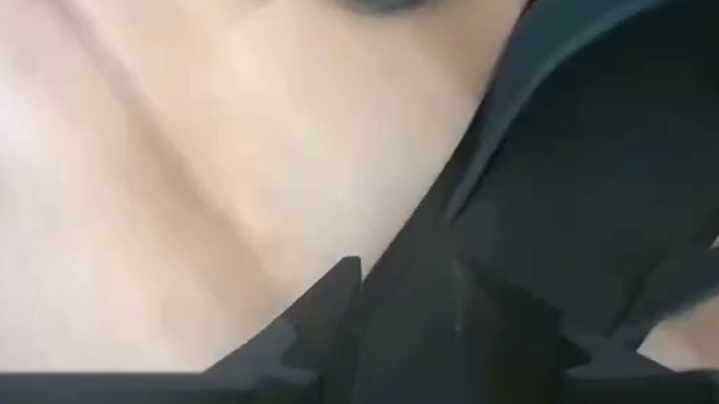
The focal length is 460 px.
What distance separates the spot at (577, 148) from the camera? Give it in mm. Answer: about 177 mm
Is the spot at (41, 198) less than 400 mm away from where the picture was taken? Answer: yes
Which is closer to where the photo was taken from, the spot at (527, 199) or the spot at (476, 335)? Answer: the spot at (476, 335)
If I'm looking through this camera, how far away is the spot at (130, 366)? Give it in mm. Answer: about 186 mm
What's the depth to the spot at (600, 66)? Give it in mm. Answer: about 177 mm
